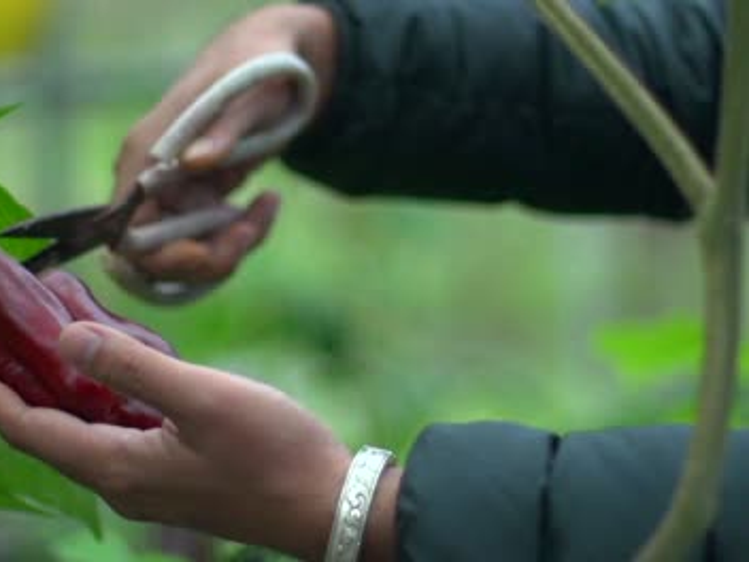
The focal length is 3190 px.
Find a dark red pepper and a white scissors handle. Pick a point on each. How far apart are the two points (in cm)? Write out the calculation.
Dark red pepper: at (28, 335), depth ≈ 139.1 cm
White scissors handle: at (237, 156), depth ≈ 174.8 cm
Gap in the image plane ≈ 12.8 cm
Depth gap = 174.8 − 139.1 = 35.7 cm
Straight-line distance = √(gap in the image plane² + depth gap²) = √(12.8² + 35.7²) = 37.9 cm
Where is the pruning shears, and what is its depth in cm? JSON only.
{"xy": [169, 171], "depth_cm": 169.8}
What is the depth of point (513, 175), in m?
1.962
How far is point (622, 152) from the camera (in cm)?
195.0
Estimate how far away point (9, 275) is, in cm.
139.6
